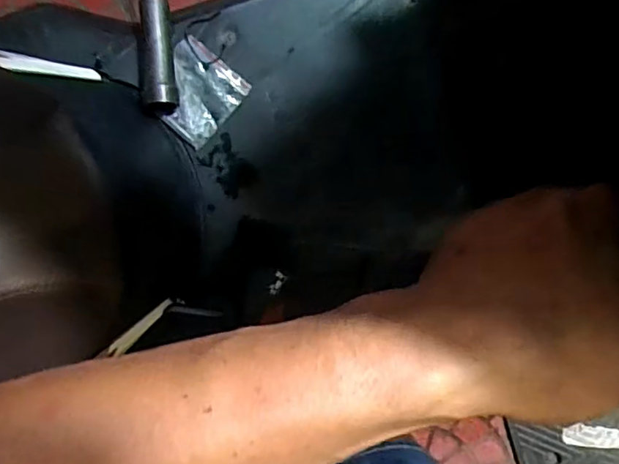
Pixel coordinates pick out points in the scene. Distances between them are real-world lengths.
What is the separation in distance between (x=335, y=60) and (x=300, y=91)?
5.7 cm

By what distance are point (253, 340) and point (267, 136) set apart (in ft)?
1.798

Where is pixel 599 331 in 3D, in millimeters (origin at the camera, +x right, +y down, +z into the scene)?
(97, 33, 196)

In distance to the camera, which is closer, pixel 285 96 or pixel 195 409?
pixel 195 409

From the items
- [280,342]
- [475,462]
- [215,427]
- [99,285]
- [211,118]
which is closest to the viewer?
[215,427]

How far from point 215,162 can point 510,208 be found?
0.510 meters

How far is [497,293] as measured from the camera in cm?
20.0

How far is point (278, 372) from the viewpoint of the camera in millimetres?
183

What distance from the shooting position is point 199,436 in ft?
0.563

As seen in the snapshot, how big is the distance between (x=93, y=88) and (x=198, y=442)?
575 millimetres

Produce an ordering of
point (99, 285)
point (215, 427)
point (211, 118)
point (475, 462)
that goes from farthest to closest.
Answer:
point (475, 462)
point (211, 118)
point (99, 285)
point (215, 427)

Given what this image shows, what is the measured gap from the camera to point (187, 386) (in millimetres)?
179

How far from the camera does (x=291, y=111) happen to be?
0.725 meters

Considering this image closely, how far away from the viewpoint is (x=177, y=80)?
0.688 m

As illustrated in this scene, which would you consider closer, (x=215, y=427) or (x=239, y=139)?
(x=215, y=427)

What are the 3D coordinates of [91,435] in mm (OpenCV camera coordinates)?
(-63, 59, 168)

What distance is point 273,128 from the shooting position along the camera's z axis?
72.3cm

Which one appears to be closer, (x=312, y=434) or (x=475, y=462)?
(x=312, y=434)

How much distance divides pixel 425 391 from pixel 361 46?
0.603 meters

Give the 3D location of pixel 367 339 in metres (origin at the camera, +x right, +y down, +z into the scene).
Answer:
(0.019, 0.035, 0.189)

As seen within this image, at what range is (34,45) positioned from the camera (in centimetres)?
66.3

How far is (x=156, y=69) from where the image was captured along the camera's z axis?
668 mm

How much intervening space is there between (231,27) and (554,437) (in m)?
0.941
